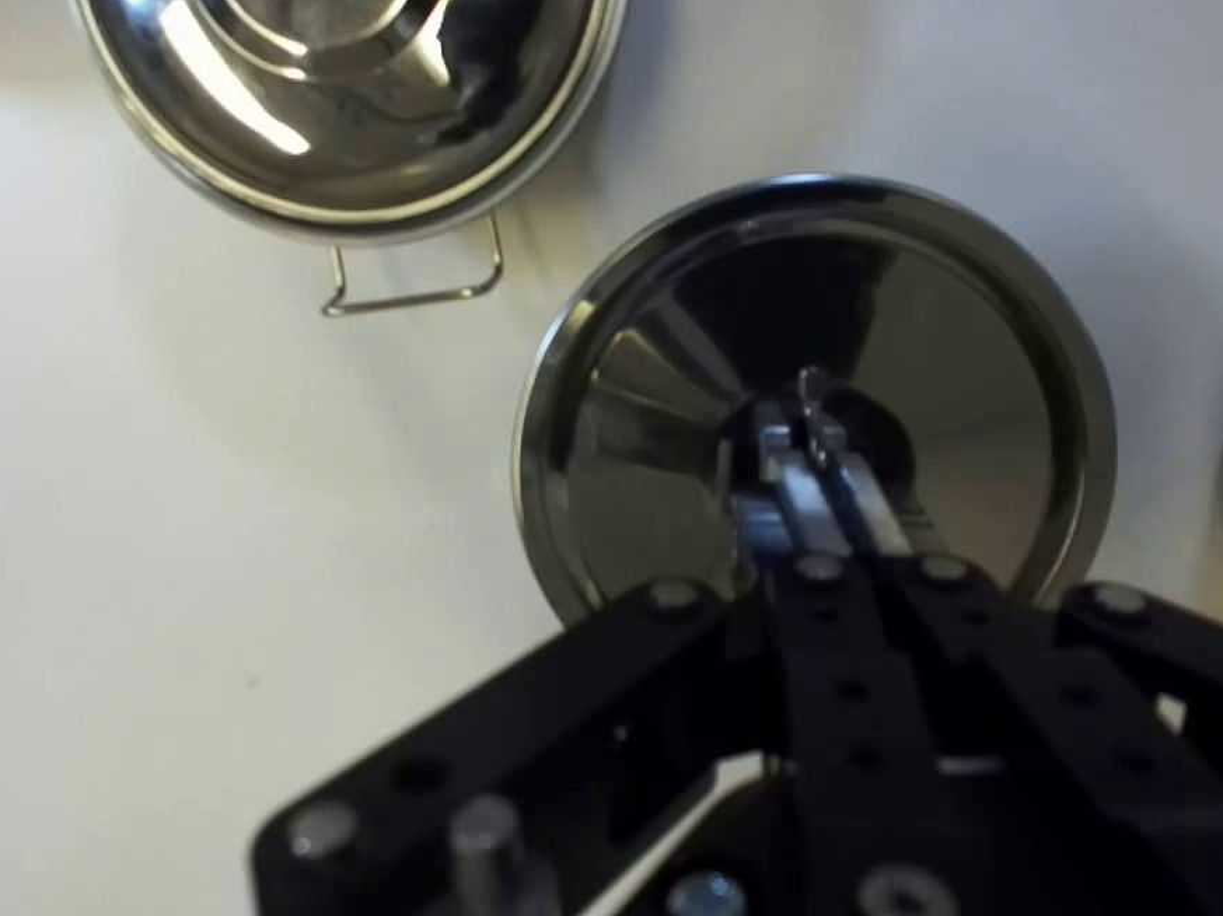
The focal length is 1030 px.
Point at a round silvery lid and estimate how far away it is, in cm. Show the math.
Position in the image: (353, 52)
Edge pixels: (107, 74), (603, 74)
Apparent size = 603 - 107 = 496 px
Physical size: about 8.7 cm
Depth = focal length * physical size / apparent size = 1030 * 8.7 / 496 = 18.1 cm
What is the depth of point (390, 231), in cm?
18.7
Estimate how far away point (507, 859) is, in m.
0.086
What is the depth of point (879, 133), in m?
0.206
